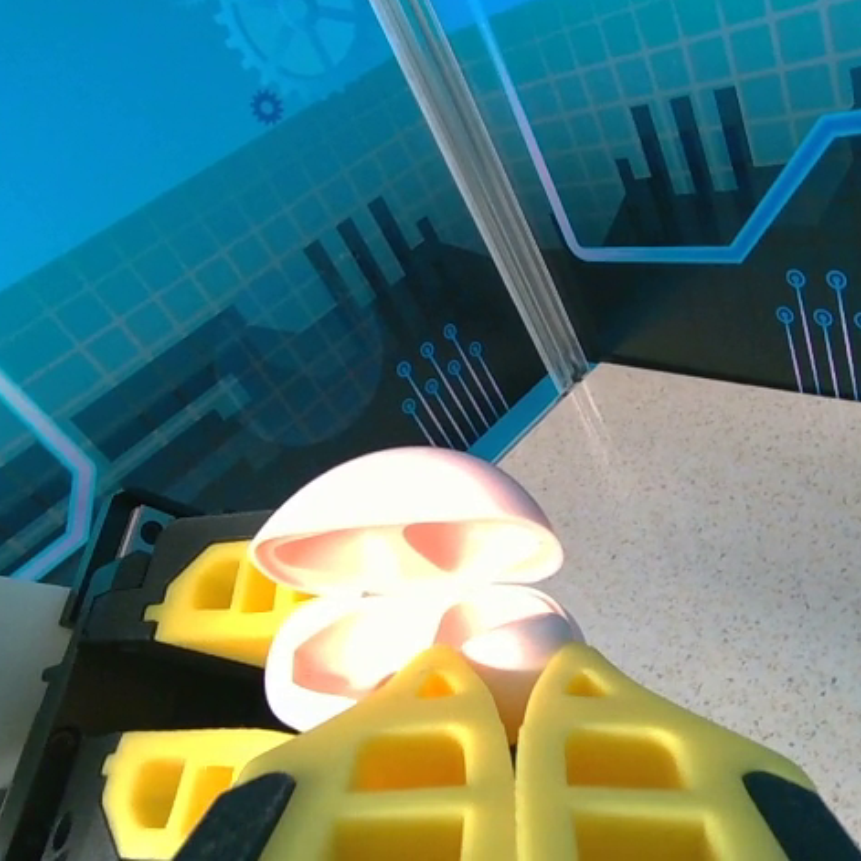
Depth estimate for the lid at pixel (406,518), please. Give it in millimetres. The depth is 100 millimetres.
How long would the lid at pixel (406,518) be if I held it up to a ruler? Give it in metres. close to 0.042 metres
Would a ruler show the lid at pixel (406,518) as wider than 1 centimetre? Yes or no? yes
